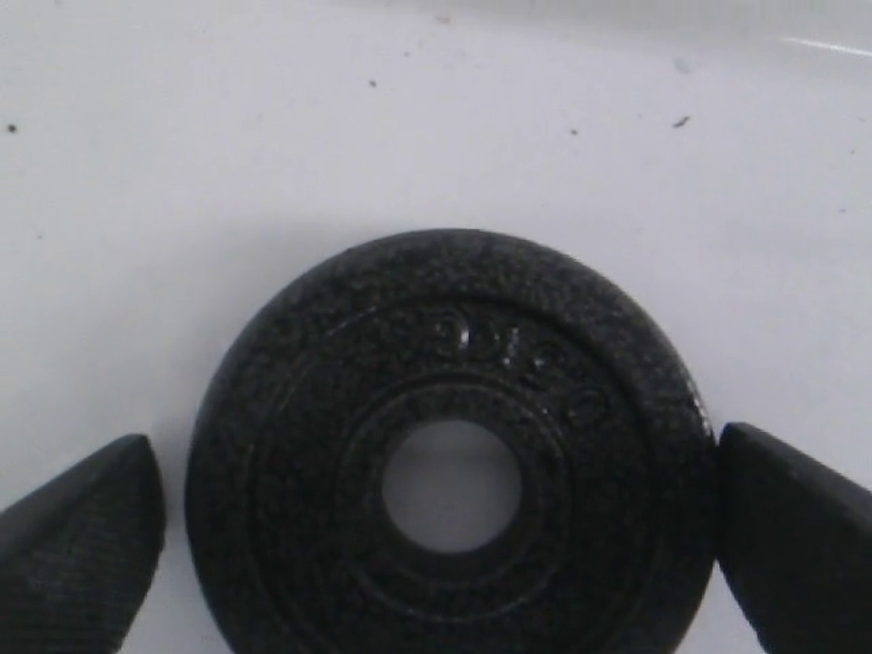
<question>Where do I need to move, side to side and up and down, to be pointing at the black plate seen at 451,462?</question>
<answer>Centering the claw on the black plate seen at 451,462 means moving it 2 mm to the right and 6 mm up.</answer>
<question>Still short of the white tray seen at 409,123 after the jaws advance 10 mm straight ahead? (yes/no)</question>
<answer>Yes.</answer>
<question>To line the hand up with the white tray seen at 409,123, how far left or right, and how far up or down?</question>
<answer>To line the gripper up with the white tray seen at 409,123, it should move 6 mm to the left and 61 mm up.</answer>
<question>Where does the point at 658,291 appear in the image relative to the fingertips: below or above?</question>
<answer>In the image, the point at 658,291 is above the fingertips.</answer>
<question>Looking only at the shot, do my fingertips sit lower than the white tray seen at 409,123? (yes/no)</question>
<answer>Yes.</answer>
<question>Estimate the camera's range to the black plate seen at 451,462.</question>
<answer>The black plate seen at 451,462 has a depth from the camera of 117 mm.</answer>
